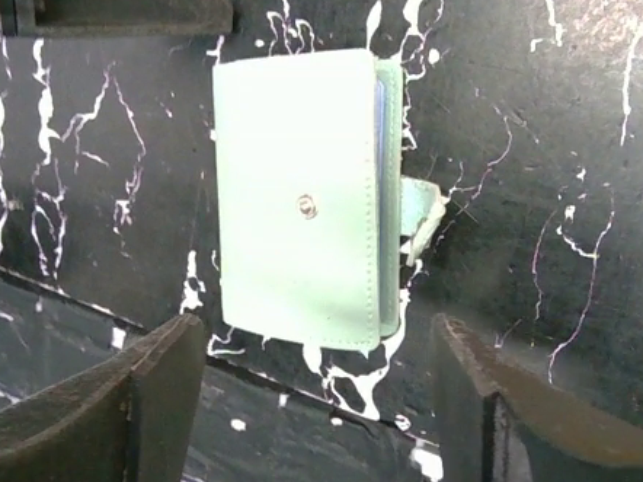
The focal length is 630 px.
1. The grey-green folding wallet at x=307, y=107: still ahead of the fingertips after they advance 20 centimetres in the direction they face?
No.
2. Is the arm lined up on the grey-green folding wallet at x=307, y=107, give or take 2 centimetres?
Yes.
